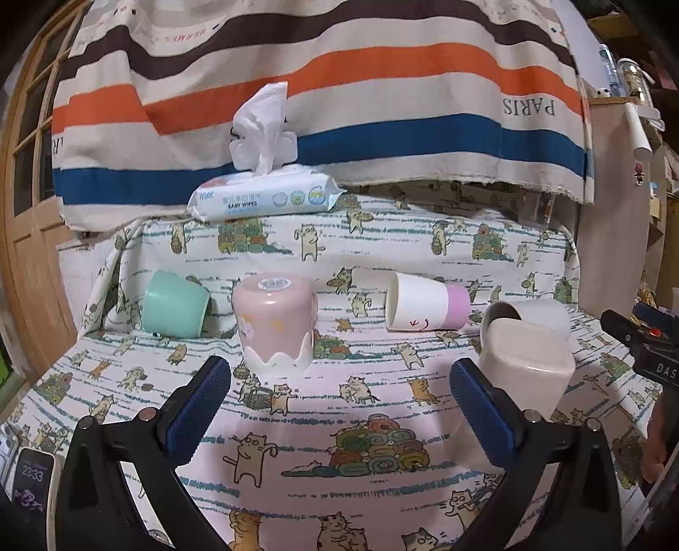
### Depth estimate for pixel (x=416, y=390), please.
1) 24.0 centimeters
2) 38.8 centimeters
3) 14.9 centimeters
1)

### What distance separates pixel (x=462, y=383) from pixel (x=535, y=384)?
1) 3.2 centimeters
2) 1.6 centimeters
3) 6.3 centimeters
3)

### Please report the distance between the lens and pixel (x=535, y=384).
1) 10.8 centimeters
2) 20.0 centimeters
3) 37.1 centimeters
1)

### Straight-line distance, pixel (x=416, y=390) to pixel (x=490, y=267)?
1) 29.0 centimeters
2) 17.3 centimeters
3) 6.2 centimeters
4) 10.4 centimeters
1)

### What's the distance to pixel (x=250, y=125) from the camera position?
1) 61.1 centimeters
2) 29.7 centimeters
2)

### Give me the depth of pixel (x=462, y=383).
1) 9.4 centimeters
2) 19.8 centimeters
1)

### What's the 3D distance pixel (x=245, y=282) to pixel (x=250, y=125)?
1) 11.5 centimeters
2) 42.8 centimeters
3) 22.2 centimeters
4) 82.4 centimeters
3)

